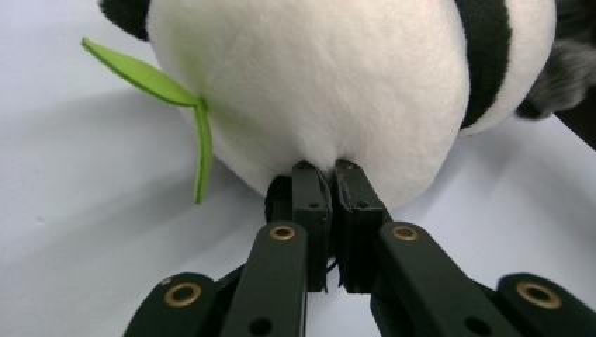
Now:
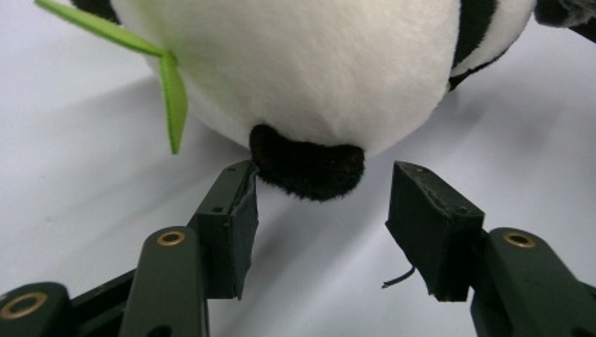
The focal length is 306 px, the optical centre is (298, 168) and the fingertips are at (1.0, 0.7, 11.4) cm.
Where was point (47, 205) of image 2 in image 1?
[38, 207]
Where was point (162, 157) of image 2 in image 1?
[161, 174]
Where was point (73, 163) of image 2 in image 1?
[70, 166]
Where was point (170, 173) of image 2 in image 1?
[167, 192]
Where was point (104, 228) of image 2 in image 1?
[100, 240]
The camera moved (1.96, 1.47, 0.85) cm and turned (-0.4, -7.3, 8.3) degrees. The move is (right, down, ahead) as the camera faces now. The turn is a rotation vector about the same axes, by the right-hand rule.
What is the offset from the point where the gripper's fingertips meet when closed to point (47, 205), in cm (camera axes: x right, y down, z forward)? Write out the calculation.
Same point in image 1: (38, 207)
Lens distortion: small
Corrected for the turn = (38, 207) rotated by (0.4, 7.3, -8.3) degrees = (106, 233)
Parallax in x = 106 - 47 = 59 px
Pixels from centre = 106 - 298 = -192 px
Depth = (focal length × move right - pixels from centre × move ahead) / parallax = (306 × 1.96 - (-192) × 0.85) / 59 = (599.76 - (-163.2)) / 59 = 762.96 / 59 = 12.9 cm
Right of the camera = (x - centre x) × depth / focal length = (47 - 298) × 12.9 / 306 = -10.6 cm
Down from the camera = (y - centre y) × depth / focal length = (205 - 168) × 12.9 / 306 = 1.6 cm
Offset = (right, down, depth) - fingertips = (-10.6, 1.6, 12.9) - (1.0, 0.7, 11.4) = (-11.6, 0.9, 1.5) cm
Between the fingers? no
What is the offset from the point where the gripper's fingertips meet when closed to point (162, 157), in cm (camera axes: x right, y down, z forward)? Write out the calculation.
Same point in image 1: (161, 174)
Lens distortion: small
Corrected for the turn = (161, 174) rotated by (0.4, 7.3, -8.3) degrees = (207, 188)
Parallax in x = 207 - 162 = 45 px
Pixels from centre = 207 - 298 = -91 px
Depth = (focal length × move right - pixels from centre × move ahead) / parallax = (306 × 1.96 - (-91) × 0.85) / 45 = (599.76 - (-77.35)) / 45 = 677.11 / 45 = 15.0 cm
Right of the camera = (x - centre x) × depth / focal length = (162 - 298) × 15.0 / 306 = -6.7 cm
Down from the camera = (y - centre y) × depth / focal length = (157 - 168) × 15.0 / 306 = -0.5 cm
Offset = (right, down, depth) - fingertips = (-6.7, -0.5, 15.0) - (1.0, 0.7, 11.4) = (-7.7, -1.2, 3.6) cm
Between the fingers? no
